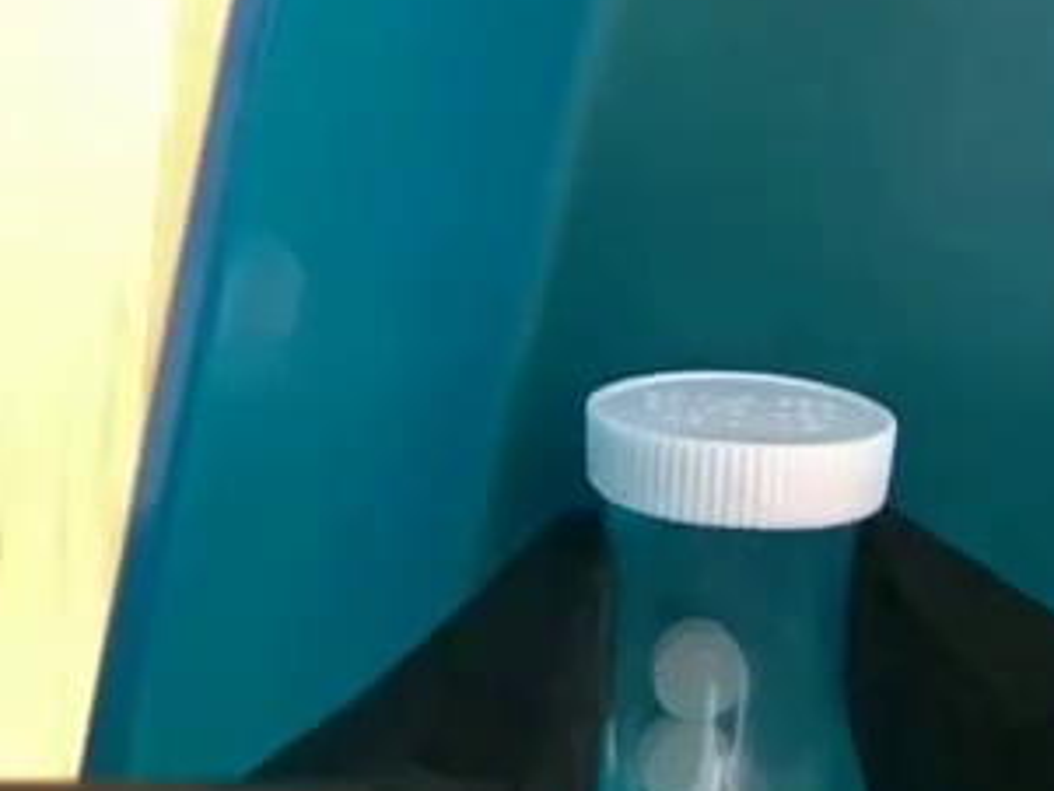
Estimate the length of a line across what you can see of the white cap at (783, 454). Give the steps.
True size ≈ 2.3 cm
Edges: (590, 440), (891, 462)
Apparent size = √((891 - 590)² + (462 - 440)²) = 302 px
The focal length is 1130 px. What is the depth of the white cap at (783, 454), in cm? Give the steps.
Depth = focal length × true size / apparent size = 1130 × 2.3 / 302 = 8.6 cm
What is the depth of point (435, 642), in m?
0.075
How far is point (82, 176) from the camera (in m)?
0.105
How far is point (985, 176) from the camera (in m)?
0.108
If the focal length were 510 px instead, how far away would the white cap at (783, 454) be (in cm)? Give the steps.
Depth = focal length × true size / apparent size = 510 × 2.3 / 302 = 3.9 cm
